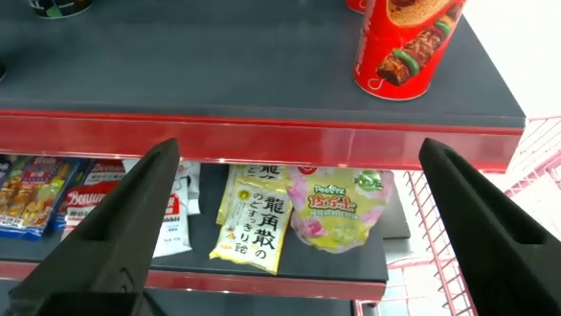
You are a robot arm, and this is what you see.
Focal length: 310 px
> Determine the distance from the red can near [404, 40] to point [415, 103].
roughly 0.057 meters
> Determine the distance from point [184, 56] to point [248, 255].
roughly 0.400 meters
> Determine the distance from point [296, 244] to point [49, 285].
roughly 0.577 meters
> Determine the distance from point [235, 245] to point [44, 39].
roughly 0.429 meters
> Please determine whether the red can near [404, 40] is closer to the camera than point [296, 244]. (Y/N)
Y
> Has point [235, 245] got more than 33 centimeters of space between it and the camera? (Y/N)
Y
